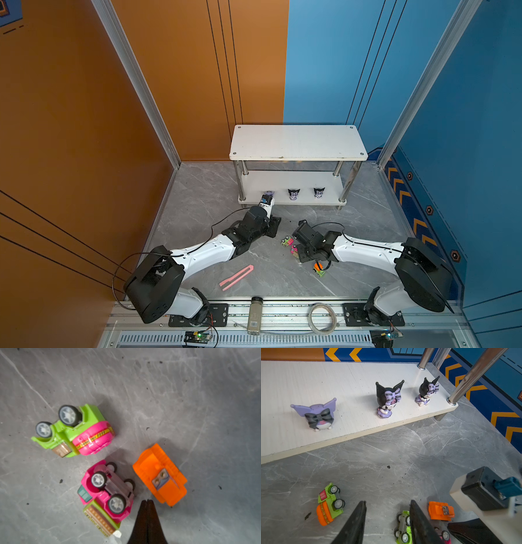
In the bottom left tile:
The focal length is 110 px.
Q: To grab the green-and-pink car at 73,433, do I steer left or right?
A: left
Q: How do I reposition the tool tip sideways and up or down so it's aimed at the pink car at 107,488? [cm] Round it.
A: 3 to the left; 2 up
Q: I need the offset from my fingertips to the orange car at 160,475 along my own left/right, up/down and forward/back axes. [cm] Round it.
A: 1 to the right; 3 up; 0 back
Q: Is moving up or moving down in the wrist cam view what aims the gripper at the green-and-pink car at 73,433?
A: up
